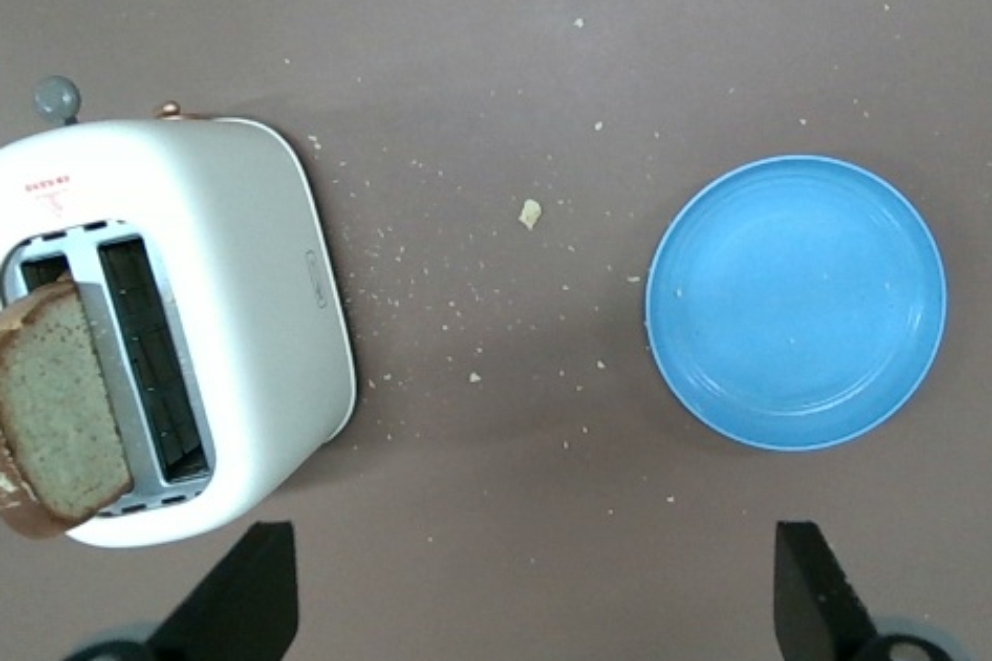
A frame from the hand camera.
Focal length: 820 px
Query: Name the object, the blue plate seen at <795, 280> or the bread slice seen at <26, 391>, that is farther from the gripper's fingertips.
Result: the blue plate
Query: Does the toaster sit right of your fingertips?
Result: no
Query: i'm wondering: would 10 cm forward take the fingertips past the toaster?
Result: no
Query: Using the toaster as the origin, is the bread slice up or down along the image's vertical axis?
Result: down
